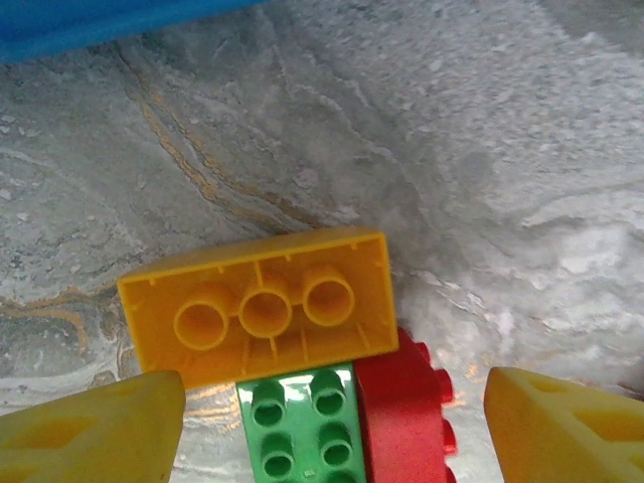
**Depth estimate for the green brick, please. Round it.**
11 cm

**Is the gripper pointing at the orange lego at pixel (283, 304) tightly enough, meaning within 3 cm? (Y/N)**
Y

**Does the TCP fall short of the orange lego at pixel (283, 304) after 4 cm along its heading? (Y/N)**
N

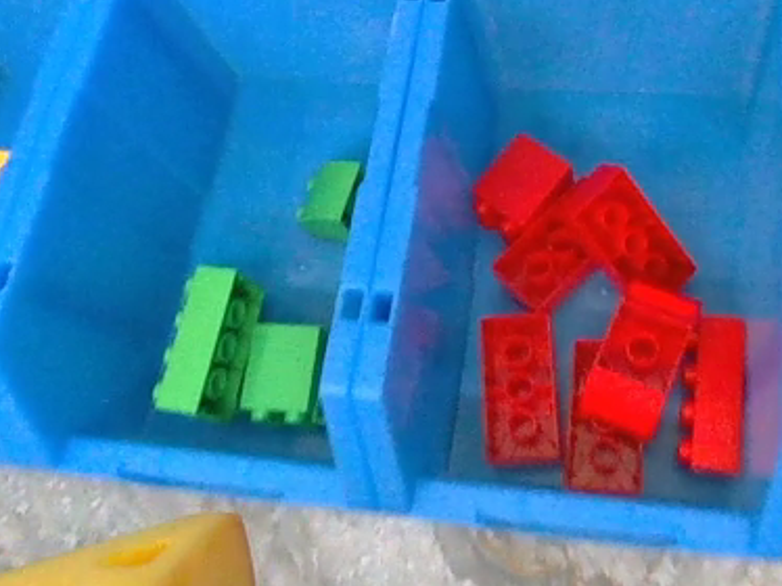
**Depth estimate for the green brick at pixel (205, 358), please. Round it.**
35 cm

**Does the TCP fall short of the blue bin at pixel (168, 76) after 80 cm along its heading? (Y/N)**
N

